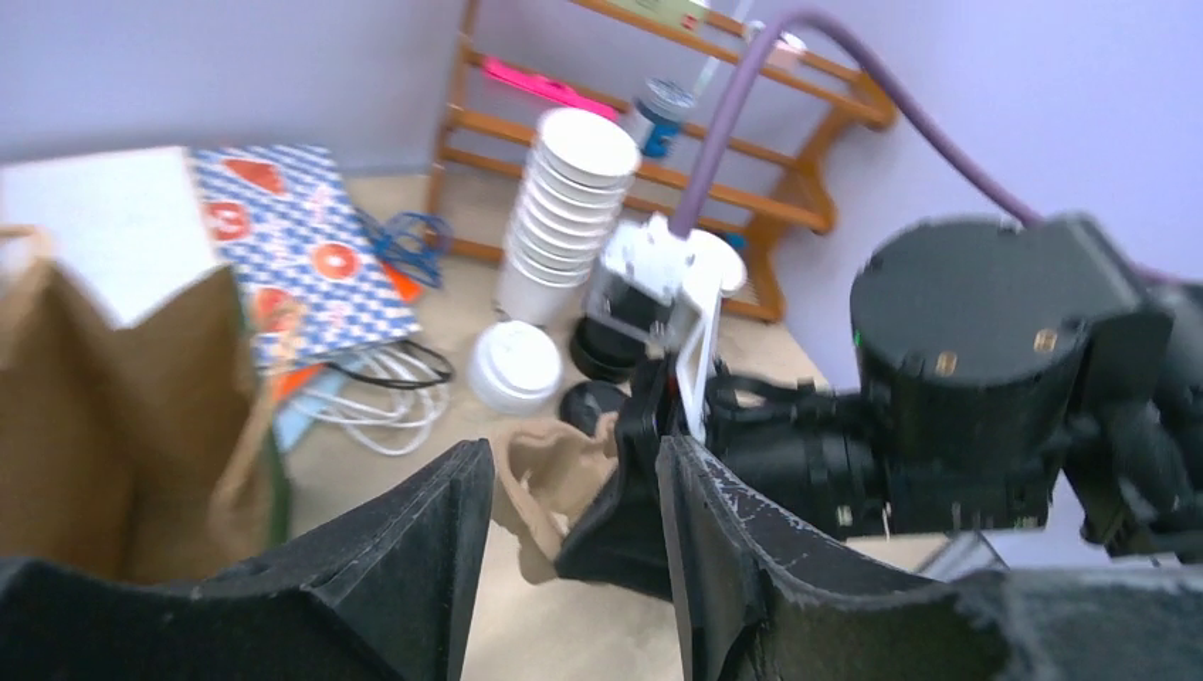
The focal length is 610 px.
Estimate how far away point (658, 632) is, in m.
0.545
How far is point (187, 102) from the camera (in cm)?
58.9
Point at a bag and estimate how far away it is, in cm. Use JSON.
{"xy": [143, 485], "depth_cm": 43.0}
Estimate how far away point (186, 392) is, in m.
0.316
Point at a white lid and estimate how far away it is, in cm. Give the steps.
Location: (586, 141)
Opposite edges: (539, 120), (639, 165)
Span in the image = √((639 − 539)² + (165 − 120)²) = 110 px
Actual span ≈ 9.1 cm
Depth = focal length × actual span / span in the image = 610 × 9.1 / 110 = 50.5 cm
